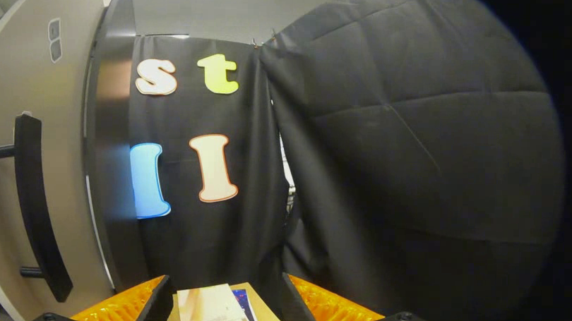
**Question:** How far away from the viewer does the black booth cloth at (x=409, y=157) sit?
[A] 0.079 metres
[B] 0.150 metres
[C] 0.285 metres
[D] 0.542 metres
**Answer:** [D]

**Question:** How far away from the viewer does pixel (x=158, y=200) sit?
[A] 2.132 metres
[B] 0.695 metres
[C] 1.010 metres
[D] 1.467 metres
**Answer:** [B]

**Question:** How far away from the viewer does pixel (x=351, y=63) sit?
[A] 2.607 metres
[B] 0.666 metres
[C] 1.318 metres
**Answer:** [B]

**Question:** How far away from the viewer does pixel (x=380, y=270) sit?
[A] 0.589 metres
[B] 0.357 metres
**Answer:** [A]

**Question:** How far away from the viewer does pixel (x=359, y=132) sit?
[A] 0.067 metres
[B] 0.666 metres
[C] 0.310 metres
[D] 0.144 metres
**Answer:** [B]

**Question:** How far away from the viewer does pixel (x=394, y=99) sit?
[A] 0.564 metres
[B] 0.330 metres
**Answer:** [A]

